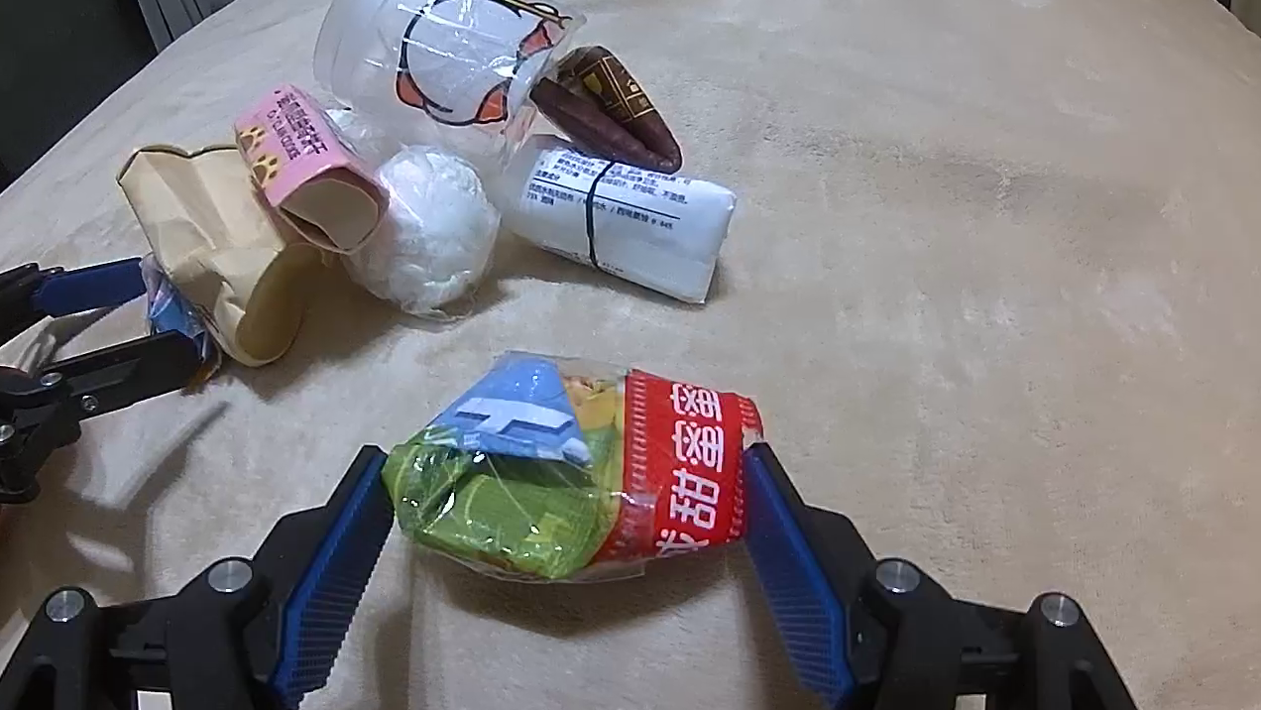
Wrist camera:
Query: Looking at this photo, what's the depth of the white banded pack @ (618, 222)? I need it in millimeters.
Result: Estimated at 174 mm.
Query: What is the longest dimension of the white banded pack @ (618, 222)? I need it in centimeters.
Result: Roughly 7 cm.
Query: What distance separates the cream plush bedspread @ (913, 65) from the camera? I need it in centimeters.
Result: It's roughly 25 cm from the lens.
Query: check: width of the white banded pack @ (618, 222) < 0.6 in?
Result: No.
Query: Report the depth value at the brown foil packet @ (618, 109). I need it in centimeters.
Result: Looks like 19 cm.
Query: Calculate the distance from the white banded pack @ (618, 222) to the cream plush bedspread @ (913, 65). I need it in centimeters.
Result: approx 21 cm
